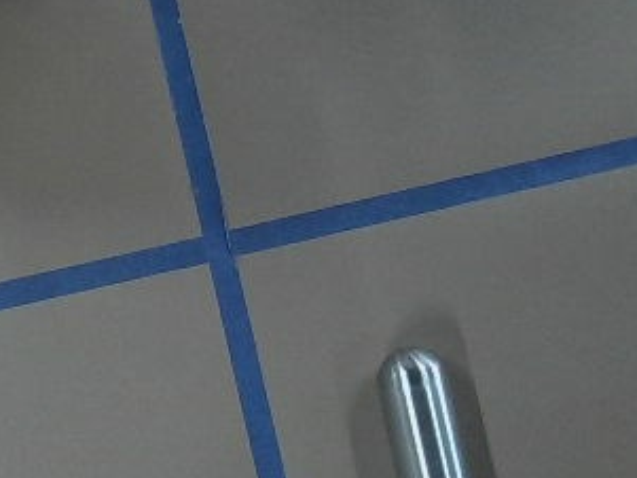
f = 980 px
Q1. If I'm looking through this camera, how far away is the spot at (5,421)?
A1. 341 mm

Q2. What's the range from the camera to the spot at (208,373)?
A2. 349 mm

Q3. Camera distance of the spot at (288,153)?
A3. 359 mm

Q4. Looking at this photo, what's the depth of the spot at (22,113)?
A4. 353 mm

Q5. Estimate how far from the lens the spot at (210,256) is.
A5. 353 mm

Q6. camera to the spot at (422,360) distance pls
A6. 342 mm

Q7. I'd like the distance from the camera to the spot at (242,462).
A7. 346 mm

